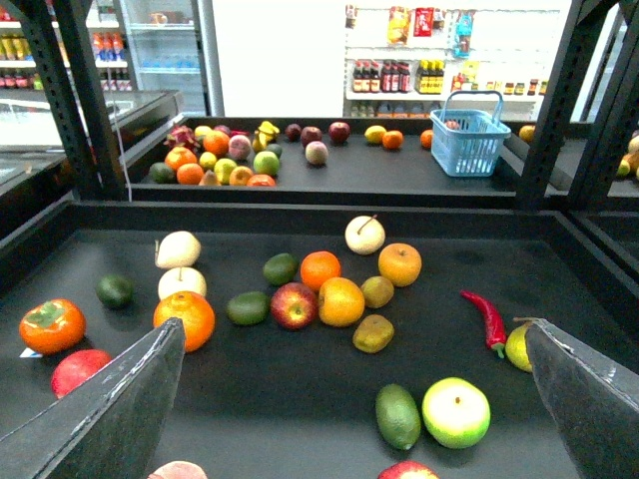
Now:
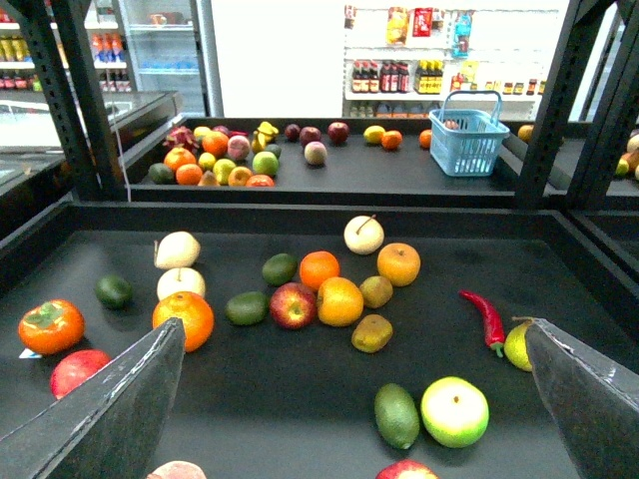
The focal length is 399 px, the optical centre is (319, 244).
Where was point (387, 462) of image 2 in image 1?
[389, 463]
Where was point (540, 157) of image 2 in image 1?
[542, 157]
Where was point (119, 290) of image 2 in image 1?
[120, 290]
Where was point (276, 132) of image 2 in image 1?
[277, 131]
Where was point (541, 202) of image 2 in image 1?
[543, 202]
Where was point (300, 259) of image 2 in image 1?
[301, 259]
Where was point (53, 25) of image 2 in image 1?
[54, 24]
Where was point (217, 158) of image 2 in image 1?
[218, 157]
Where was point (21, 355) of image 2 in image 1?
[22, 355]
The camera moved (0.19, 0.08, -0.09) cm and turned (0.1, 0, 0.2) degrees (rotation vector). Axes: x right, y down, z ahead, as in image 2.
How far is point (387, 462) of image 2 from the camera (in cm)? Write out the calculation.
Match in image 1: (389, 463)
Lens distortion: small
With the camera's turn undone = (389, 463) rotated by (-0.1, 0, -0.2) degrees = (390, 464)
Disparity in x = 390 - 387 = 3 px, too small to triangulate
Depth by eye: about 49.4 cm
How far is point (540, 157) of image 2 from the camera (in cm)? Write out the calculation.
Match in image 1: (542, 157)
Lens distortion: small
With the camera's turn undone = (542, 157) rotated by (-0.1, 0, -0.2) degrees = (542, 157)
Disparity in x = 542 - 540 = 2 px, too small to triangulate
Depth by eye: about 92.4 cm
